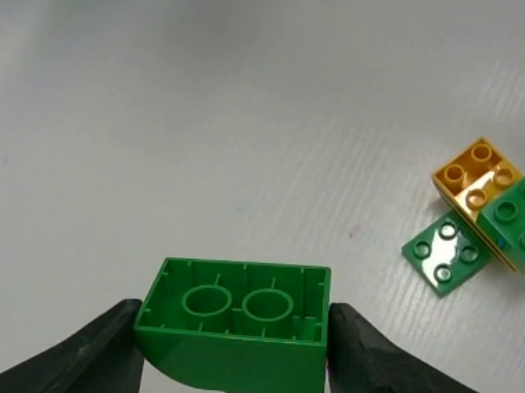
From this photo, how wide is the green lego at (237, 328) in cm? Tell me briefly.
Width-wise, the green lego at (237, 328) comes in at 4.6 centimetres.
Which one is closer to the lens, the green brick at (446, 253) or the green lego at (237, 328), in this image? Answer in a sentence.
Comparing how far the green brick at (446, 253) and the green lego at (237, 328) are from the camera, the nearer is the green lego.
